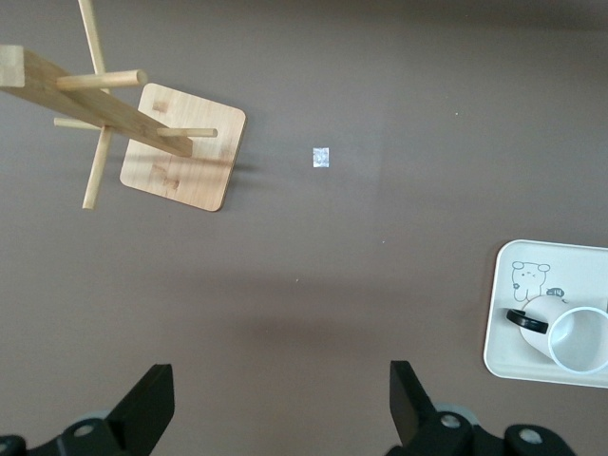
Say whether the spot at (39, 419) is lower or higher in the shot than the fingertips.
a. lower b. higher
a.
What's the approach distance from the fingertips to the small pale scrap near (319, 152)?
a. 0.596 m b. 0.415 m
b.
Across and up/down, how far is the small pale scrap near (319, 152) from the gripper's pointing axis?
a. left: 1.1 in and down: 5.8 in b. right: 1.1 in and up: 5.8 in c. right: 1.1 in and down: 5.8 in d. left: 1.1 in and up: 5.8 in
b.
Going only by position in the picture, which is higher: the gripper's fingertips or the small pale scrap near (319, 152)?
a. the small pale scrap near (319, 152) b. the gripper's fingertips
a.
